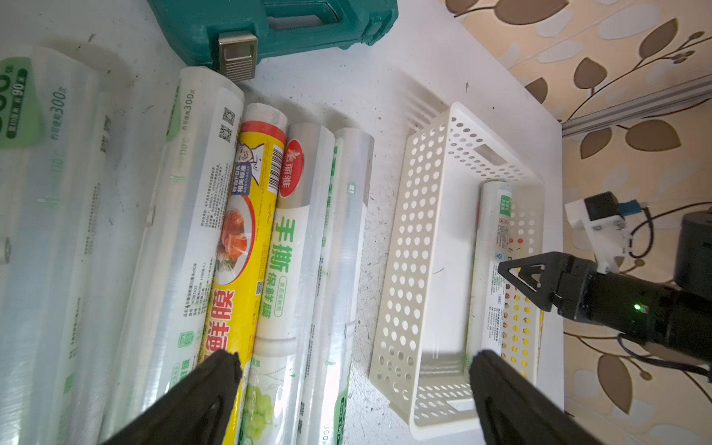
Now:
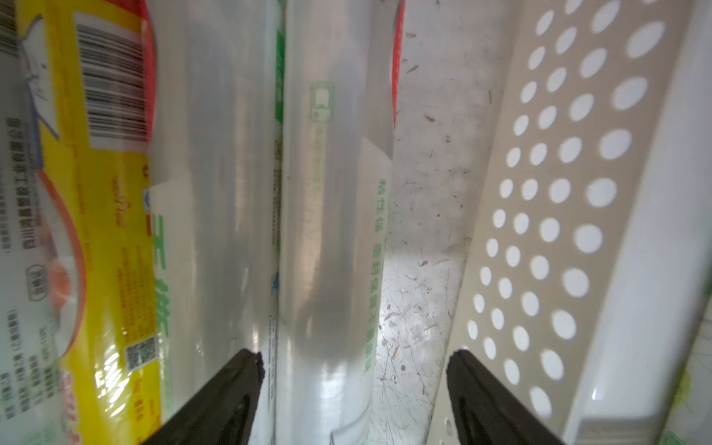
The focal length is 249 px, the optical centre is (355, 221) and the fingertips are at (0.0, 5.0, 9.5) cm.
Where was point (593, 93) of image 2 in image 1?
[427, 186]
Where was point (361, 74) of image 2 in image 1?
[363, 181]
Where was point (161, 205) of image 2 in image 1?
[295, 215]
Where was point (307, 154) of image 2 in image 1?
[344, 205]
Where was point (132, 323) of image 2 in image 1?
[261, 270]
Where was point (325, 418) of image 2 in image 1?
[342, 318]
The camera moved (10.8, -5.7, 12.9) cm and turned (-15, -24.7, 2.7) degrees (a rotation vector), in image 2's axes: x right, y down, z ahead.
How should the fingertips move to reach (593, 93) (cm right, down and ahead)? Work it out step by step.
Same point in image 1: (427, 186)
Lens distortion: small, but non-square pixels can throw off triangulation
Estimated depth ≈ 8.3 cm
Right of the camera ≈ 8.0 cm
Down from the camera ≈ -4.0 cm
From the fingertips = (right, down, depth) - fingertips = (8.0, -4.0, 8.3) - (0.0, 5.0, 9.5) = (8.0, -9.0, -1.2) cm
If I closed now, would that point be between the fingertips? no
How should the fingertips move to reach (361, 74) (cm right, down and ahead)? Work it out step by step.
Same point in image 1: (363, 181)
Lens distortion: small
With the camera's turn undone = (363, 181) rotated by (15, 24.7, -2.7) degrees = (482, 95)
Parallax in x = 482 - 361 = 121 px
Pixels from centre = 482 - 355 = 127 px
Depth = (focal length * move right - pixels from centre * move ahead) / parallax = (249 * 10.8 - 127 * 12.9) / 121 = (2689.2 - 1638.3) / 121 = 1050.9 / 121 = 8.7 cm
Right of the camera ≈ 0.2 cm
Down from the camera ≈ -4.8 cm
From the fingertips = (right, down, depth) - fingertips = (0.2, -4.8, 8.7) - (0.0, 5.0, 9.5) = (0.2, -9.8, -0.8) cm
If I closed now, would that point be between the fingertips? no
